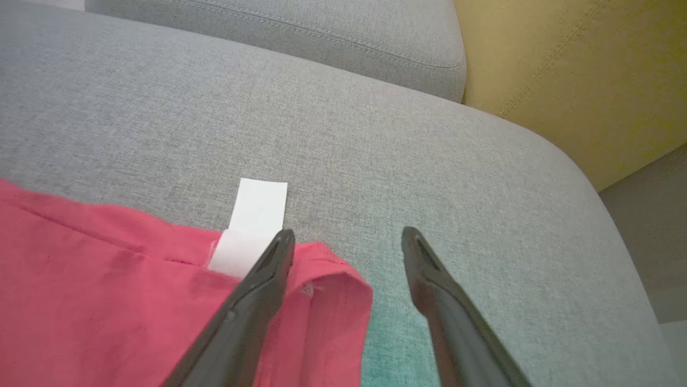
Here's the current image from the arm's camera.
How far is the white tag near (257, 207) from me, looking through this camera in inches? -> 5.4
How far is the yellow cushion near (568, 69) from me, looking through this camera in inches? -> 11.8
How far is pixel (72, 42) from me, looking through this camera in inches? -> 6.9
